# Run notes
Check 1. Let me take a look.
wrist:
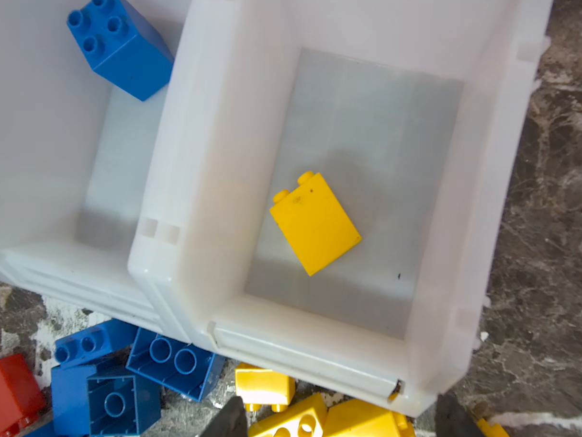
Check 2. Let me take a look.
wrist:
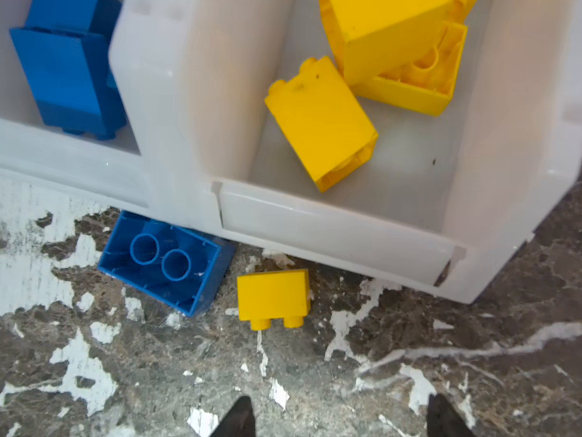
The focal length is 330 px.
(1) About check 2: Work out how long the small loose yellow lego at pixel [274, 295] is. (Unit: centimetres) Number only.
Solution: 3.3
